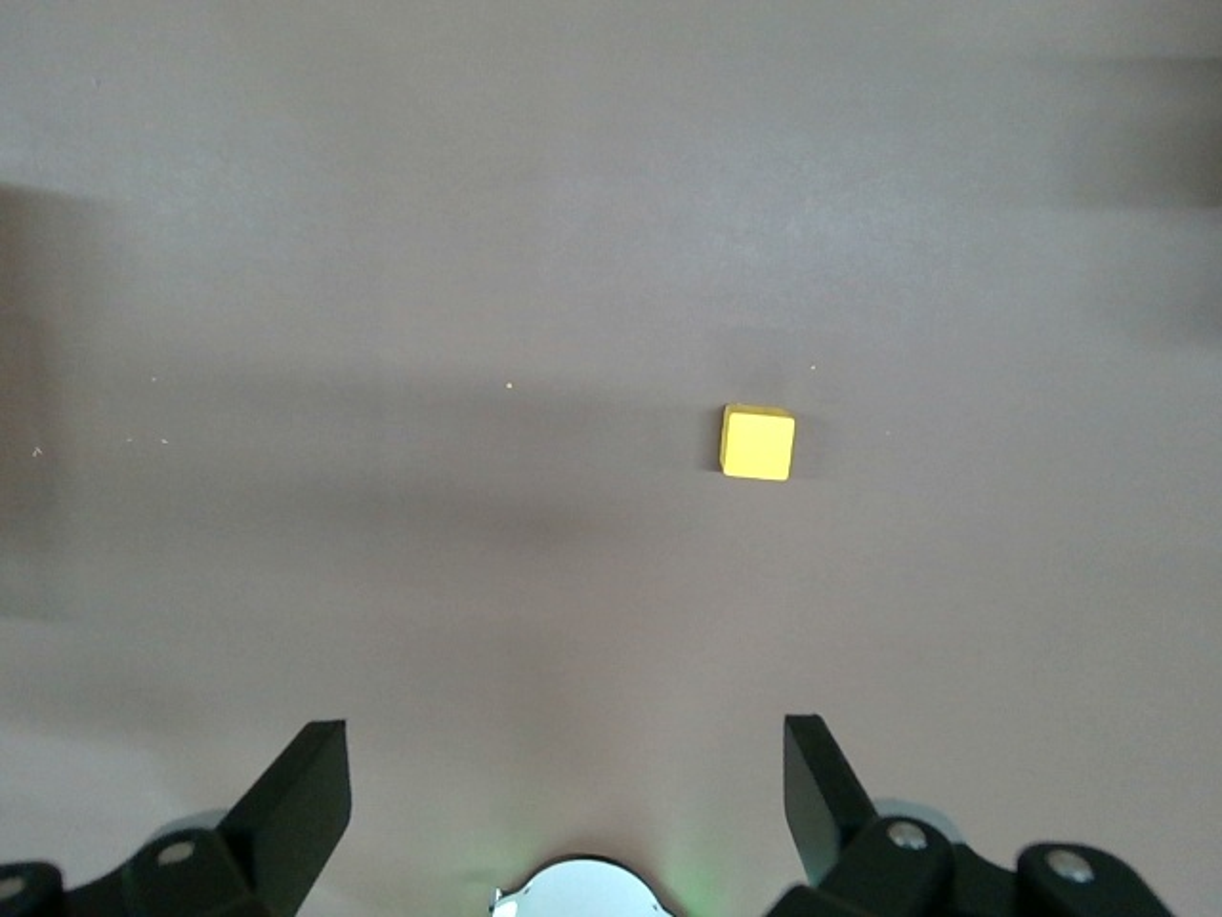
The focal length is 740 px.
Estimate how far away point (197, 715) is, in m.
0.712
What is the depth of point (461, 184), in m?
0.581
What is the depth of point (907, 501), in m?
0.609
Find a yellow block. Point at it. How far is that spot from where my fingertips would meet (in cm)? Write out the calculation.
Where the fingertips would meet: pixel (567, 730), depth ≈ 16.4 cm
Yellow block: pixel (757, 434), depth ≈ 55.8 cm
Ahead = object depth - fingertip depth = 55.8 - 16.4 = 39.4 cm
Right of the fingertips ≈ 11.7 cm
Down from the fingertips ≈ -8.0 cm
Total distance = √(ahead² + right² + down²) = √(39.4² + 11.7² + (-8.0)²) = 41.9 cm
